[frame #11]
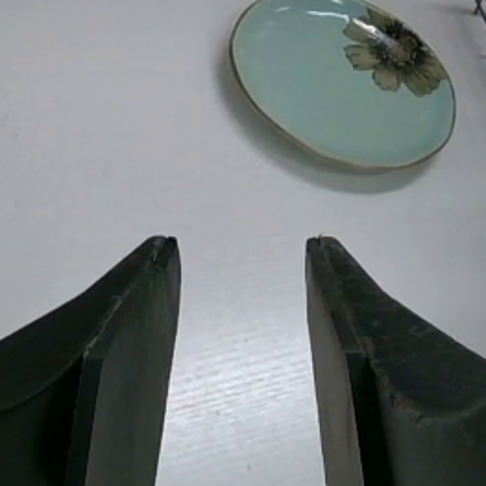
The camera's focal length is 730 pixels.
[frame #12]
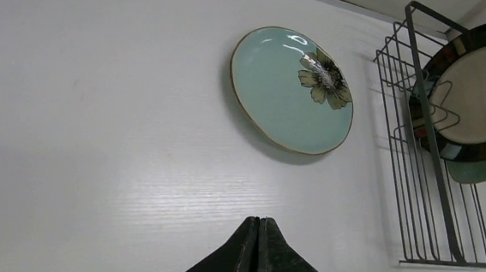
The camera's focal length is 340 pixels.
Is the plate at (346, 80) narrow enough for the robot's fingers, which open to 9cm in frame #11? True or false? False
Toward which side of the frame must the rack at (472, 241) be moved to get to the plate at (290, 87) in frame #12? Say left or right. Left
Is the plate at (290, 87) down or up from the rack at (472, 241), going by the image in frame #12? Up
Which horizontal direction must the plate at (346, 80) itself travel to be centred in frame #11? Left
